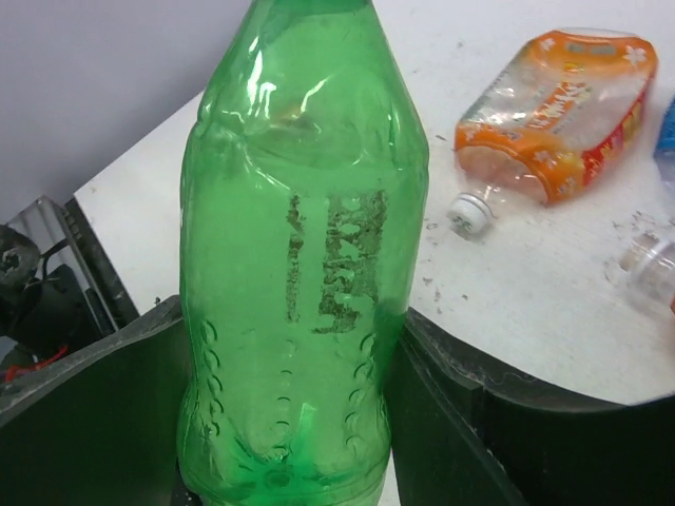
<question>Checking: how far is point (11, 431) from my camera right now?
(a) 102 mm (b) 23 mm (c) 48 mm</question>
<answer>(c) 48 mm</answer>
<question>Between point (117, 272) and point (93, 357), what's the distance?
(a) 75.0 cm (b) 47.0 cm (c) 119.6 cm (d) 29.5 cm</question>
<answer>(b) 47.0 cm</answer>
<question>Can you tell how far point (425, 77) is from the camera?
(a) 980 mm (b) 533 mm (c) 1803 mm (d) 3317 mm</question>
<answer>(b) 533 mm</answer>
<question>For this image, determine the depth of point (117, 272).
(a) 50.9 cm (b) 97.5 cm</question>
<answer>(a) 50.9 cm</answer>
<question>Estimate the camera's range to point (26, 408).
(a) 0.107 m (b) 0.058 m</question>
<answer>(b) 0.058 m</answer>
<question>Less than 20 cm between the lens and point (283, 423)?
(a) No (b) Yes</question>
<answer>(b) Yes</answer>
